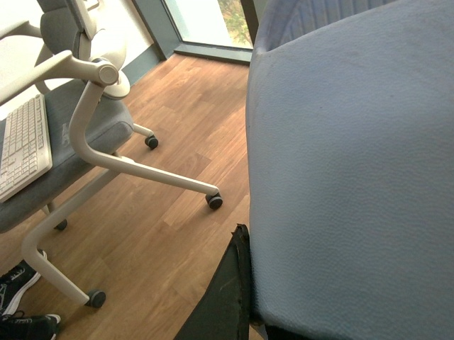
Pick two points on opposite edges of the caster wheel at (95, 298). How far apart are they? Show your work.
Real span: about 4.6 cm
Endpoints: (94, 306), (97, 290)
Span in the image = sqrt((97 - 94)^2 + (306 - 290)^2) = 16 px
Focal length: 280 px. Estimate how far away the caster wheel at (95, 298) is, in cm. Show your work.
Distance = focal length * real span / span in the image = 280 * 4.6 / 16 = 80.5 cm
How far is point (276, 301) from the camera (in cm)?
6.6
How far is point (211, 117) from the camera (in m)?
1.172
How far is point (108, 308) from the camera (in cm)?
81.6
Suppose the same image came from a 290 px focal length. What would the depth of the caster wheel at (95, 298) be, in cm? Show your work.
Distance = focal length * real span / span in the image = 290 * 4.6 / 16 = 83.4 cm
